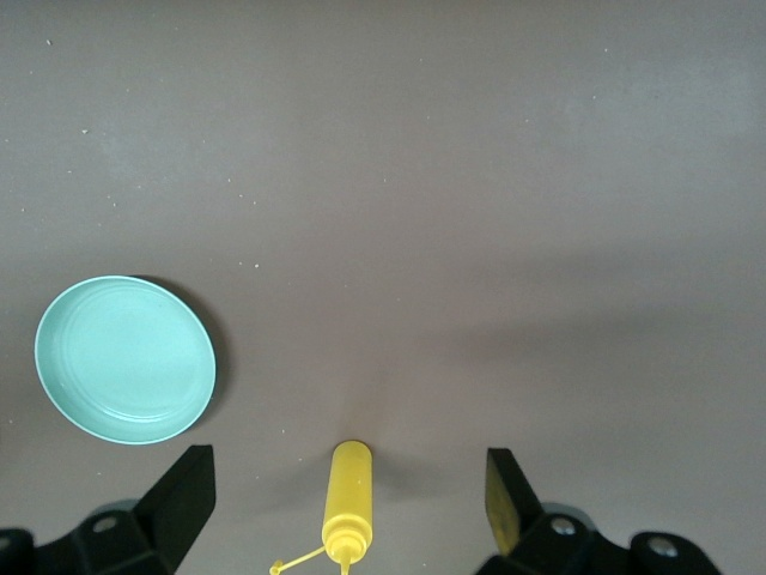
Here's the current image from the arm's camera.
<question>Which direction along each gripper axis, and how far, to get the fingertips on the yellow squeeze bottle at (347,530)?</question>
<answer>0.021 m left, 0.180 m down and 0.225 m forward</answer>
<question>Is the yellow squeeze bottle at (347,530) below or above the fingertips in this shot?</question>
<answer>below</answer>
